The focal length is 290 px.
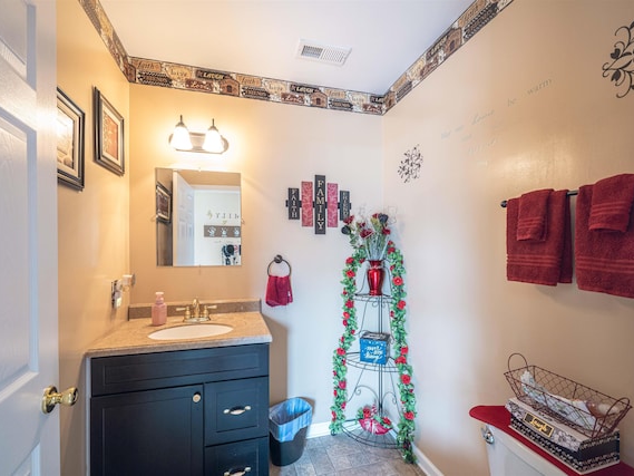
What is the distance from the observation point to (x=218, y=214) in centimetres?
197

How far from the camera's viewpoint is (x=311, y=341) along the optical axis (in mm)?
2140

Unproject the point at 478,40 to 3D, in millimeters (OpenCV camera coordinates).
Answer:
(781, -953, 1390)

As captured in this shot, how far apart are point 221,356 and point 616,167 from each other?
5.56ft

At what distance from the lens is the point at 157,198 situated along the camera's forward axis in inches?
74.2

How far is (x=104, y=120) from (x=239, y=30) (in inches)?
33.8

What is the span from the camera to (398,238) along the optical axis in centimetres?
208

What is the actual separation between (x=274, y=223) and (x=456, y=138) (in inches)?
49.5

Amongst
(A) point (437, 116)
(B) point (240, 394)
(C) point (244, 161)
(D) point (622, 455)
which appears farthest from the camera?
(C) point (244, 161)

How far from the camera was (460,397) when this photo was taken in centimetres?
151

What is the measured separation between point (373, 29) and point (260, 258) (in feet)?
5.07

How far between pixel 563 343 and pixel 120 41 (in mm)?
2607

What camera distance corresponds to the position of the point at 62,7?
108 centimetres

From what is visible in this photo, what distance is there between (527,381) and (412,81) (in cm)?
179

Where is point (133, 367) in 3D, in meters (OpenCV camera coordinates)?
(-0.85, 0.60, 1.32)

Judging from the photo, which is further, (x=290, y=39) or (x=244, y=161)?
(x=244, y=161)

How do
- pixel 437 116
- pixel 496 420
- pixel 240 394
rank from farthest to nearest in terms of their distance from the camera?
pixel 437 116 > pixel 240 394 > pixel 496 420

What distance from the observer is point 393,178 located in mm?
2156

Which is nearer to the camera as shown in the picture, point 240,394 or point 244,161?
point 240,394

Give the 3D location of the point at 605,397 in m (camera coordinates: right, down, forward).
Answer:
(0.91, 0.50, 0.91)

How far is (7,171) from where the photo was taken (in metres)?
0.61

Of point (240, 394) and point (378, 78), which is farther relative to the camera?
point (378, 78)

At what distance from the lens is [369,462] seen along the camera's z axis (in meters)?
1.87
